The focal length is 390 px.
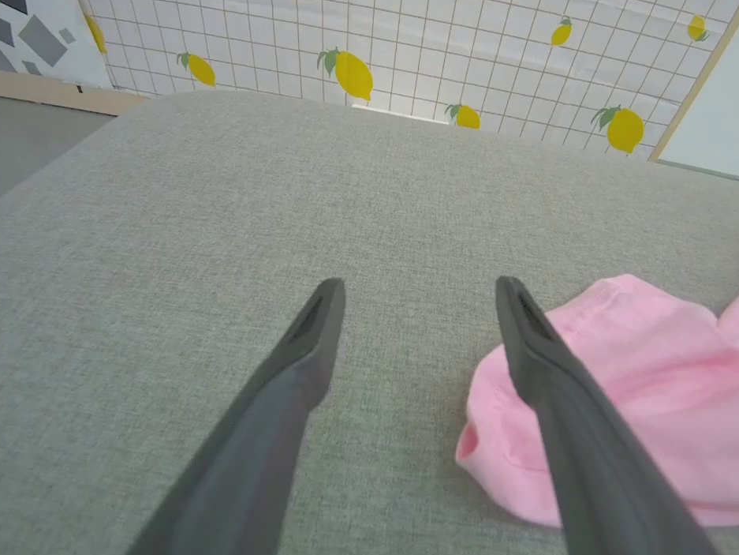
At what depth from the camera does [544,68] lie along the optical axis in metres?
0.68

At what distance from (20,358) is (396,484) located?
155mm

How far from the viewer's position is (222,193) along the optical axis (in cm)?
25.0

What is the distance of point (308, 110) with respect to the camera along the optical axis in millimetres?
344

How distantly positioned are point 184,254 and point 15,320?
2.85 inches

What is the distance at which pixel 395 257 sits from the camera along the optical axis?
214 mm

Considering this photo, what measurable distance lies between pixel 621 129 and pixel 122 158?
83.0 centimetres

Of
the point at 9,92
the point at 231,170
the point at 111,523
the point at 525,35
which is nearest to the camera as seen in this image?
the point at 111,523

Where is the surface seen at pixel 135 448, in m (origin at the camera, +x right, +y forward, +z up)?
(-0.081, 0.142, -0.059)

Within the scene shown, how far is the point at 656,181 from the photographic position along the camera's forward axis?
300 mm

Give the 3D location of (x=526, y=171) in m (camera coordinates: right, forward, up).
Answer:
(0.121, 0.291, 0.082)

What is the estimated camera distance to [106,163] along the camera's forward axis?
10.64 inches

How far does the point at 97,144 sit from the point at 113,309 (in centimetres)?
17.4

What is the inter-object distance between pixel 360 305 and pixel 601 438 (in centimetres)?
13.6

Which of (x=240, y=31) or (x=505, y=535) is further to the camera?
(x=240, y=31)

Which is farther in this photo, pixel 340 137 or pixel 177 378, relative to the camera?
pixel 340 137

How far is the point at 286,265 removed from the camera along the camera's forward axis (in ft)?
0.68

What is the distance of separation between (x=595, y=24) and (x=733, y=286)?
0.61m

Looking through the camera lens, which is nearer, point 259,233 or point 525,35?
point 259,233

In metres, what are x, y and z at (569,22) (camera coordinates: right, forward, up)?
(0.339, 0.618, 0.437)

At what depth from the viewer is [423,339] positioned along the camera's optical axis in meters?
0.18

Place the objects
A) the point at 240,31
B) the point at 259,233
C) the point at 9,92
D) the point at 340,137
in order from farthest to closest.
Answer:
1. the point at 9,92
2. the point at 240,31
3. the point at 340,137
4. the point at 259,233

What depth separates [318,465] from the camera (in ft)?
0.46
